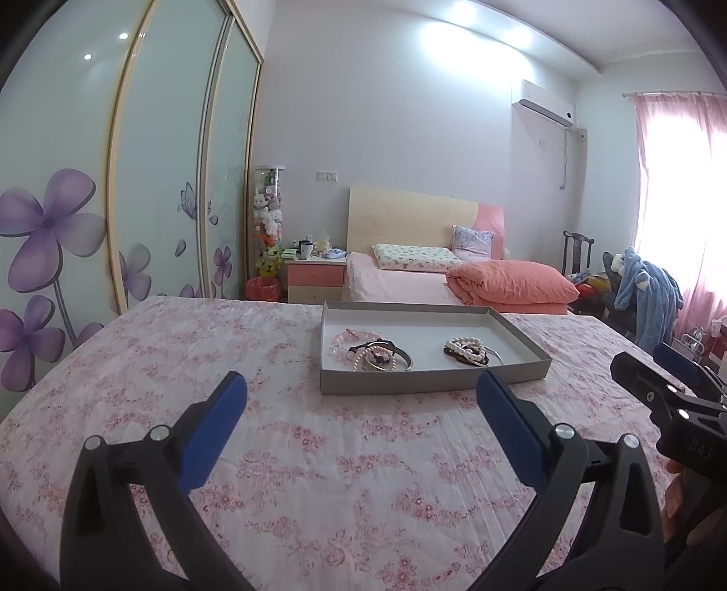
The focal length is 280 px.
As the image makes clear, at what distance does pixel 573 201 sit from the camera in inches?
95.45

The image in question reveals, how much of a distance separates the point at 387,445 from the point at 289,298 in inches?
78.34

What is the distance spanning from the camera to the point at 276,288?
6.679 feet

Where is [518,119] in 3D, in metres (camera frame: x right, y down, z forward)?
(1.600, -1.814, 2.098)

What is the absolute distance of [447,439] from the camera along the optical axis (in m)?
0.24

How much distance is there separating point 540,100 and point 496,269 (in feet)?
7.34

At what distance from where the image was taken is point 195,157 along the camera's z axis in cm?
118.5

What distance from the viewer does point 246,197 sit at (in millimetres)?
2137

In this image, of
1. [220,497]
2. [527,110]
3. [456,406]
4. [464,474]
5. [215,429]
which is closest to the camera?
[215,429]

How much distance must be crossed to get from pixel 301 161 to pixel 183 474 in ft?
7.92

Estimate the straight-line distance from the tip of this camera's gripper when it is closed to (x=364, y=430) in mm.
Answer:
156

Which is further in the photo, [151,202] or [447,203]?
[447,203]

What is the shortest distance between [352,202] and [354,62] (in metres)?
1.35

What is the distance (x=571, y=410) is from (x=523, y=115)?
10.046 ft

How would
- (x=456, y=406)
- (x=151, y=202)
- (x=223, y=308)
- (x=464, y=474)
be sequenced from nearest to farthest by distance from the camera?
(x=464, y=474)
(x=456, y=406)
(x=223, y=308)
(x=151, y=202)

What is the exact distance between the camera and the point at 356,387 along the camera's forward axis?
299 mm

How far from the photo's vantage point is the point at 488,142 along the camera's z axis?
217.8cm

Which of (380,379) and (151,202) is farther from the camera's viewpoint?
(151,202)

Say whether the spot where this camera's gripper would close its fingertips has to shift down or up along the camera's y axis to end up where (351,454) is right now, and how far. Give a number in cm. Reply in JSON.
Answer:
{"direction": "down", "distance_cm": 10.7}

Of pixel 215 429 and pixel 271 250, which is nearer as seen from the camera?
pixel 215 429

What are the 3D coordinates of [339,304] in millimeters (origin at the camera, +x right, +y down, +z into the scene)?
(-39, 13, 481)

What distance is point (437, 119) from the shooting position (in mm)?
2078

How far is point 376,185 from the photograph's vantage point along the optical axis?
224.0cm

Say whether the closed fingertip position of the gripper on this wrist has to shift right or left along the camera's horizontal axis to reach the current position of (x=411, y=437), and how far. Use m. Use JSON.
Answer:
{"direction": "right", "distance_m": 0.049}

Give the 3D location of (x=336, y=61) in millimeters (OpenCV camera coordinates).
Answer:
(-225, -2071, 1807)

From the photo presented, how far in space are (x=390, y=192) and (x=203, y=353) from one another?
215.3 cm

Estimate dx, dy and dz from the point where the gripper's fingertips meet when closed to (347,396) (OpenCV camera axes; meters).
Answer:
(-0.016, 0.078, 0.171)
